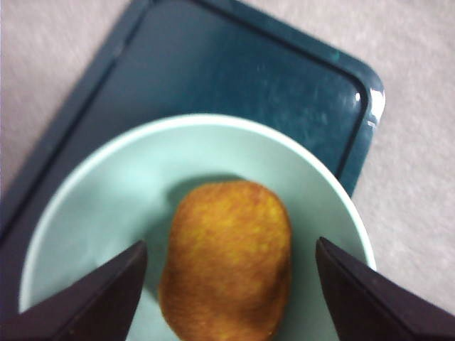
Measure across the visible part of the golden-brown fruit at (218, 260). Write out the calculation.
True size ≈ 4.7 cm
Edge pixels: (166, 260), (291, 260)
Apparent size = 291 - 166 = 125 px
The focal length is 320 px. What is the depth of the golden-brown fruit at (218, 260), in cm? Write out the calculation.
Distance from the camera = focal length * true size / apparent size = 320 * 4.7 / 125 = 12.0 cm
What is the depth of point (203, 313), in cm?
11.2
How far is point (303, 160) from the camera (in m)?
0.127
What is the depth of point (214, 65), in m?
0.191
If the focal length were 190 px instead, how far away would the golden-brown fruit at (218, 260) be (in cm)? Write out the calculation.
Distance from the camera = focal length * true size / apparent size = 190 * 4.7 / 125 = 7.1 cm
